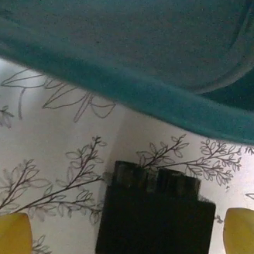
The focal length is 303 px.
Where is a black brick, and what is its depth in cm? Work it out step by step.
Pixel: (156, 217)
Edge pixels: (103, 207), (212, 225)
Apparent span = √((212 - 103)² + (225 - 207)²) = 110 px
Real span ≈ 3.1 cm
Depth = focal length · real span / apparent span = 303 · 3.1 / 110 = 8.5 cm
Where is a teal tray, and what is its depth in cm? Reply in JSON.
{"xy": [104, 0], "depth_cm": 11.3}
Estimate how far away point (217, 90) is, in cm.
11.3
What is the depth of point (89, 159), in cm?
11.2
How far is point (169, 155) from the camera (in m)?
0.115
